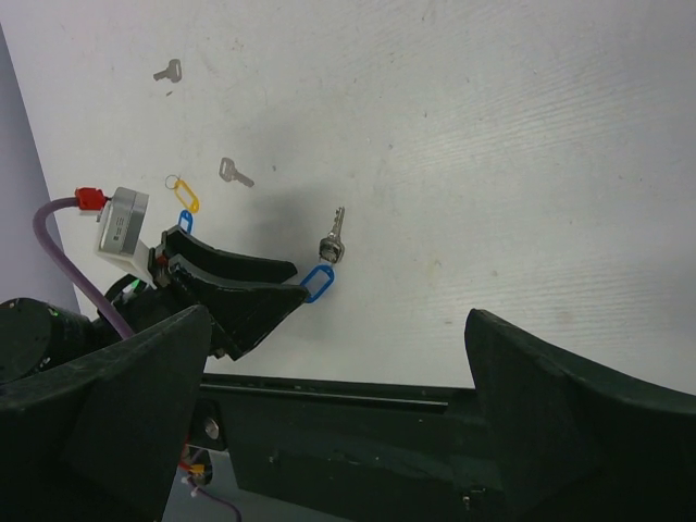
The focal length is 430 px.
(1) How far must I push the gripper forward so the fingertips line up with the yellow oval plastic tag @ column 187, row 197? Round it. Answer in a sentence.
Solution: In the gripper's forward direction, the gap from the tips to the yellow oval plastic tag @ column 187, row 197 measures 30 cm.
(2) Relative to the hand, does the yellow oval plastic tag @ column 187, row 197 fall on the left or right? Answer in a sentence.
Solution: To line up with the yellow oval plastic tag @ column 187, row 197, the gripper must shift left.
